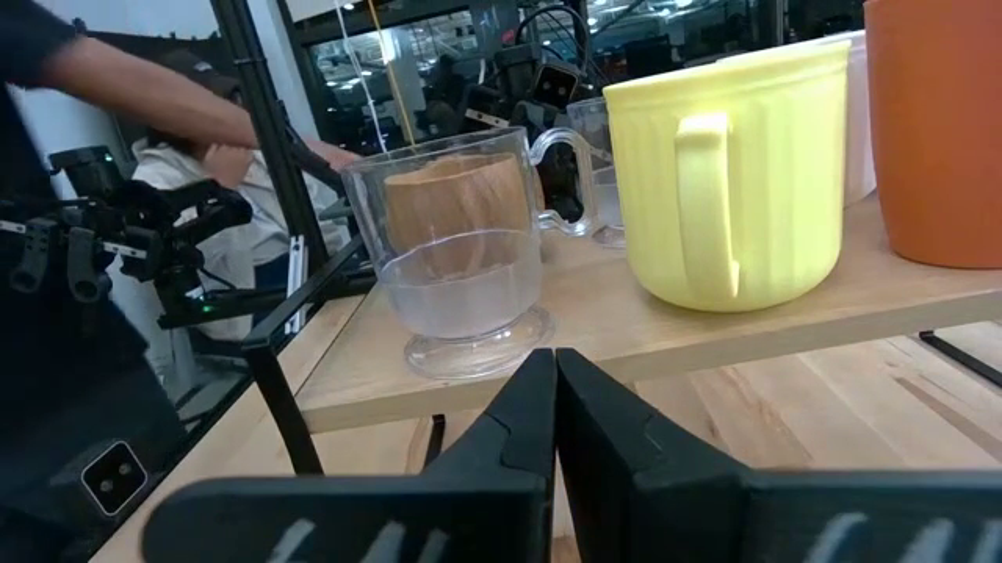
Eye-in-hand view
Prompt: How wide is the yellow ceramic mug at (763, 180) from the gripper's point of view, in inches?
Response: 3.2 inches

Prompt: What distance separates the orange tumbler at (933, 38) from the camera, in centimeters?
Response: 16.7 centimeters

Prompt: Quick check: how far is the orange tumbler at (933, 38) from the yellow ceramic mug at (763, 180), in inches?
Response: 2.9 inches

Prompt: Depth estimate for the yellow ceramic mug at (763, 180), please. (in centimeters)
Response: 16.8 centimeters

